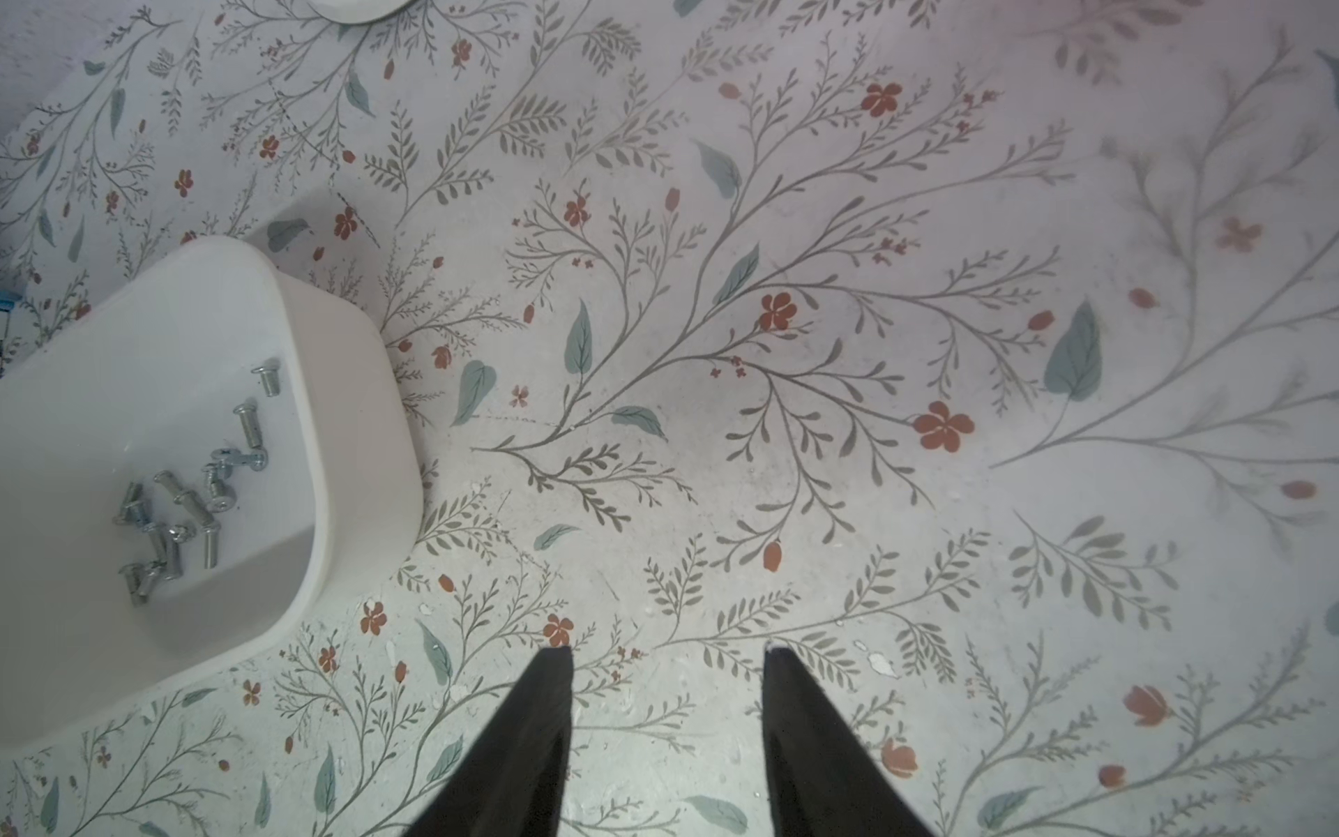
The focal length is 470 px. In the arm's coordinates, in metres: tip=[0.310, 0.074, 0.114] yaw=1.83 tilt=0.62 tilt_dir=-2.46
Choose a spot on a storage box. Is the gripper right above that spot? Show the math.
Storage box: at (354, 434)
Where the gripper would land: (736, 566)
Offset right in the image ~ -0.149 m
Offset up in the image ~ 0.049 m
Image right, in the arm's axes = (cos(yaw), sin(yaw)) = (cos(1.83), sin(1.83)) = (-0.256, 0.967)
Image up, in the arm's axes = (-sin(yaw), cos(yaw)) = (-0.967, -0.256)
Move = offset right * image right + offset up * image up = -0.149 * (-0.256, 0.967) + 0.049 * (-0.967, -0.256) = (-0.009, -0.157) m
Target = tip + move = (0.310, 0.074) + (-0.009, -0.157) = (0.301, -0.083) m
Distance to move = sqrt((-0.009)**2 + (-0.157)**2) = 0.157 m
Lined up (within 0.02 m)? 0.157 >= 0.02, so no
